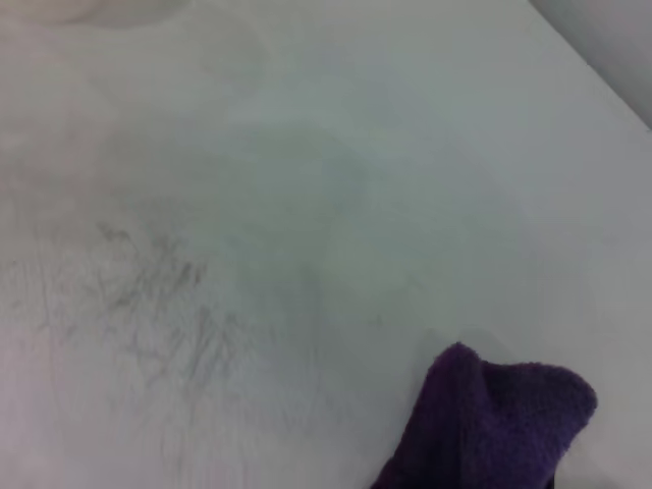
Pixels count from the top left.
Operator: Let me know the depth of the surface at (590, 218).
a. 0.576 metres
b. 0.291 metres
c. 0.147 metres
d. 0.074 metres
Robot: b
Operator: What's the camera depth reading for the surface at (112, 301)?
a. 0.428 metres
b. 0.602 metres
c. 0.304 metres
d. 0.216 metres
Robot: d
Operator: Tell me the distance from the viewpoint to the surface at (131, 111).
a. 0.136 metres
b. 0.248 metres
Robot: b
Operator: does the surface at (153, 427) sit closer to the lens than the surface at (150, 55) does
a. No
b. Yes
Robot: b
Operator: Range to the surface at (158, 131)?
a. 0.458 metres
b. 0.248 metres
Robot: b
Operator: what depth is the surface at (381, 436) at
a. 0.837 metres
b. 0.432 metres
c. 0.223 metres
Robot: c
